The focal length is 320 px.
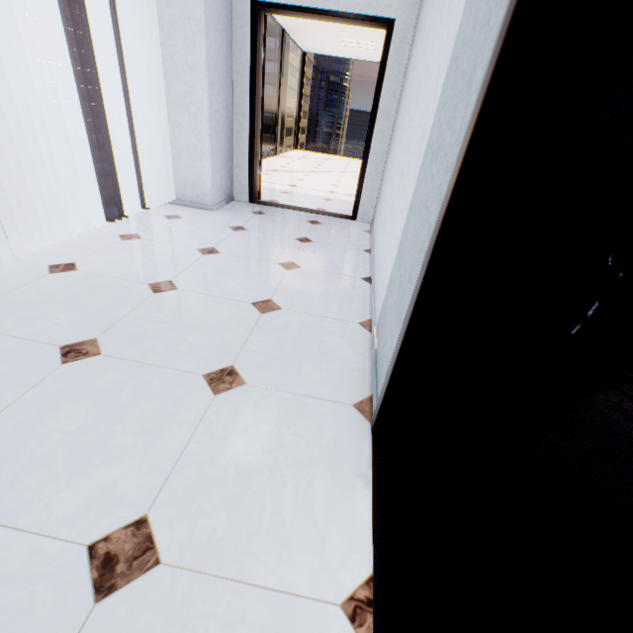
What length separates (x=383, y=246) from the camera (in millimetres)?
2473

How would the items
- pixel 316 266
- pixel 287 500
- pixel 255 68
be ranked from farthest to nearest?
pixel 255 68 > pixel 316 266 > pixel 287 500

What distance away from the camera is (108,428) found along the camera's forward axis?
49.3 inches

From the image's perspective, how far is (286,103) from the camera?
61406 mm

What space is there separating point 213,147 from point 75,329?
110 inches

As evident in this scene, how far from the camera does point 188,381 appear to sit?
152cm

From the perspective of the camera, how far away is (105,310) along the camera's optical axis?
6.28 feet

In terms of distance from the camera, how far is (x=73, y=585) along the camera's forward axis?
0.85 m

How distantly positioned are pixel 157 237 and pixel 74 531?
2.57 m

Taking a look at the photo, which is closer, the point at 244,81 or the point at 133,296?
the point at 133,296

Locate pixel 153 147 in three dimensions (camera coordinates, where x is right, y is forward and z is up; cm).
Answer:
(-189, 368, 196)

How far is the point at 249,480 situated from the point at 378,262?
195 cm

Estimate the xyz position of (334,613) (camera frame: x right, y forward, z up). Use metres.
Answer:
(0.05, 0.87, -0.82)

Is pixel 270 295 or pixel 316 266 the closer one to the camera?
pixel 270 295

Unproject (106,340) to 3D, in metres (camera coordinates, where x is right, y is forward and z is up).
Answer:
(-1.12, 1.68, -0.13)

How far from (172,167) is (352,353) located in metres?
3.35

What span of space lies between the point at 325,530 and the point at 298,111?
13.5m

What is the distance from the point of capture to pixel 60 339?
5.40 ft

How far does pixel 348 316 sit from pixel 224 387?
1.03 m

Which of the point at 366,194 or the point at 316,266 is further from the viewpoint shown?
the point at 366,194

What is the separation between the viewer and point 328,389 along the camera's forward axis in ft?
5.23

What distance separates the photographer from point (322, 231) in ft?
12.5

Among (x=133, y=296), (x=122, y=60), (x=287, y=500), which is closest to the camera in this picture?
(x=287, y=500)
